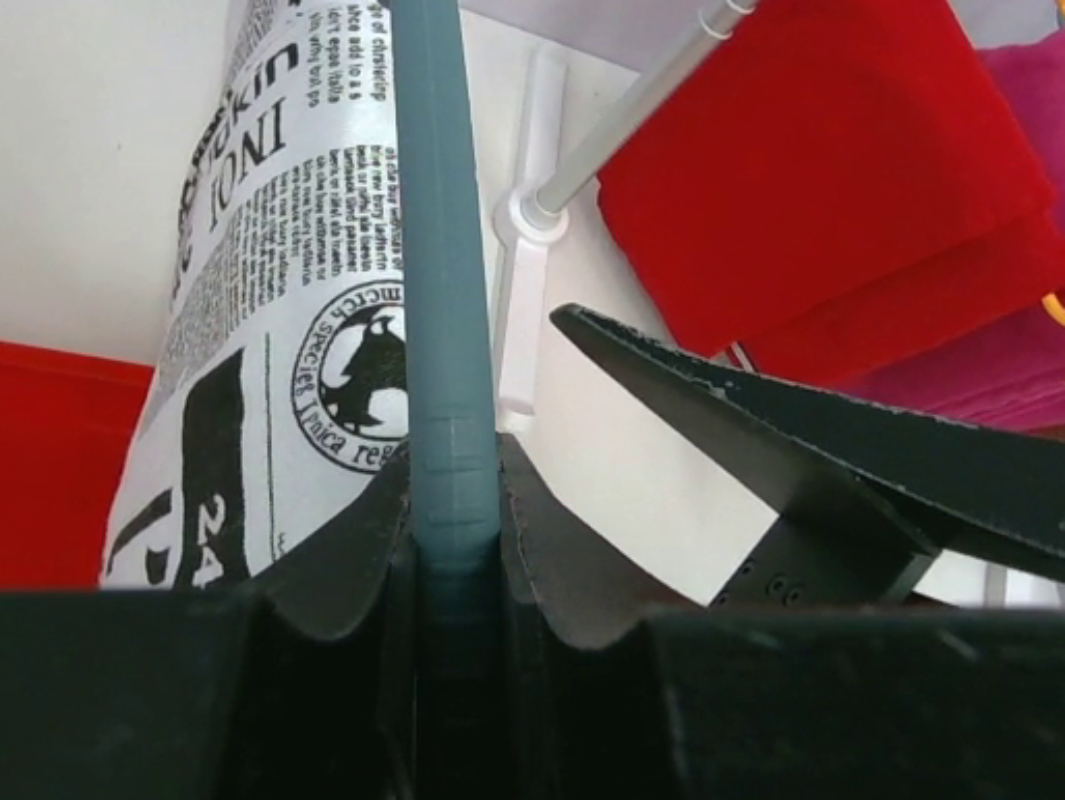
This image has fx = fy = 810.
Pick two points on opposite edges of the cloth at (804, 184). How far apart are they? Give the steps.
Physical size ≈ 27.0 cm
Edges: (640, 277), (990, 79)
Size in pixels = sqrt((990 - 640)^2 + (277 - 79)^2) = 402 px
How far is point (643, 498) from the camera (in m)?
0.64
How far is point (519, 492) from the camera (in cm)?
11.0
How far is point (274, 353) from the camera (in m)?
0.18
